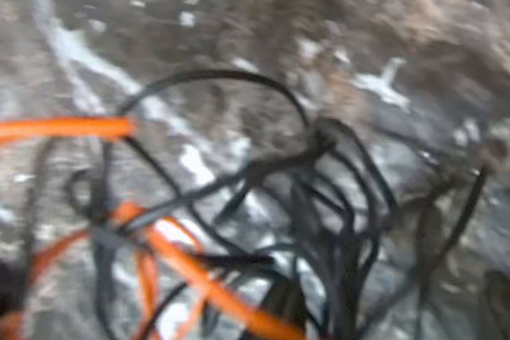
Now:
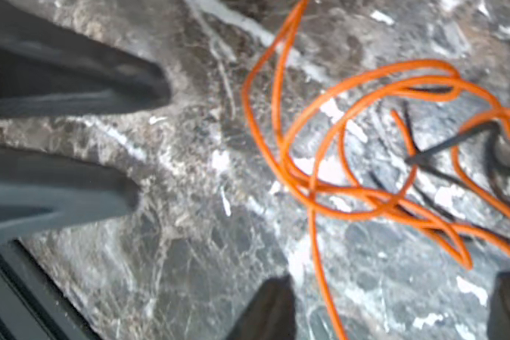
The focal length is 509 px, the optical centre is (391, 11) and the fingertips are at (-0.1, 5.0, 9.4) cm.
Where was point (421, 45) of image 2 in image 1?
[283, 94]
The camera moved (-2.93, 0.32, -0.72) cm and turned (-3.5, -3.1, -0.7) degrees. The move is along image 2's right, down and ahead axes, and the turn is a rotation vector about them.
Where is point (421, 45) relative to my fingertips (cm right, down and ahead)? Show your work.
Same point in image 1: (283, 94)
Lens distortion: small
Without the rotation = (283, 94) rotated by (3.5, 3.1, 0.7) degrees = (311, 61)
Disparity in x = 311 - 421 = -110 px
Pixels from centre = 311 - 391 = -80 px
Depth = (focal length × move right - pixels from centre × move ahead) / disparity = (509 × (-2.93) - (-80) × (-0.72)) / (-110) = (-1491.37 - 57.6) / (-110) = -1548.97 / (-110) = 14.1 cm
Right of the camera = (x - centre x) × depth / focal length = (421 - 391) × 14.1 / 509 = 0.8 cm
Down from the camera = (y - centre y) × depth / focal length = (45 - 11) × 14.1 / 509 = 0.9 cm
Offset = (right, down, depth) - fingertips = (0.8, 0.9, 14.1) - (-0.1, 5.0, 9.4) = (0.9, -4.1, 4.7) cm
Between the fingers? no
